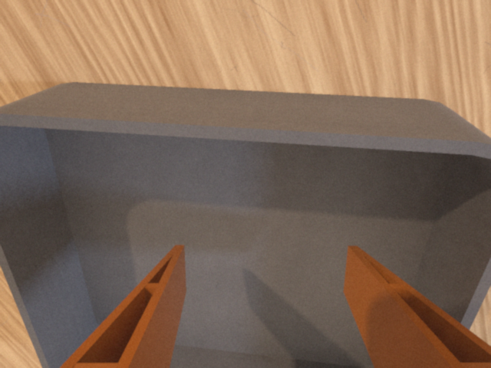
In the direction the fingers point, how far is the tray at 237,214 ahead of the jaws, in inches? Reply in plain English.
The tray at 237,214 lies ahead of the gripper tips, along the gripper axis, by 0.8 in.
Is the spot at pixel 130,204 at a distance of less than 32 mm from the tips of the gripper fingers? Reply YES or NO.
NO
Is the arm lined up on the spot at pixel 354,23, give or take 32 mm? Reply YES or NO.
NO
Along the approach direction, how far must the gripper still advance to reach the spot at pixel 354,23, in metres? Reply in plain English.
The gripper's remaining advance to be level with the spot at pixel 354,23 is 0.006 m.
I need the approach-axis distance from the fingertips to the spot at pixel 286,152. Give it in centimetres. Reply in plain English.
In the gripper's forward direction, the gap from the tips to the spot at pixel 286,152 measures 1.3 cm.
